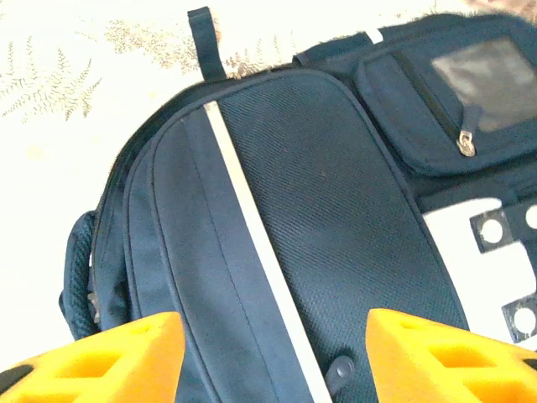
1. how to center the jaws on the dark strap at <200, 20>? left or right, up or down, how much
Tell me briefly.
About 7.6 cm to the left and 10.0 cm up.
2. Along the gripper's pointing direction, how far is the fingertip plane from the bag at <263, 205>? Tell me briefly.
Looks like 12.0 cm.
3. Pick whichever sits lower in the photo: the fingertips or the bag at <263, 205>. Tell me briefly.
In the photo, the fingertips appear lower than the bag at <263, 205>.
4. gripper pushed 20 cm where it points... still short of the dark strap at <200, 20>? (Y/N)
Y
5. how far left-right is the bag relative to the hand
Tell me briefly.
0.5 cm to the left, approximately.
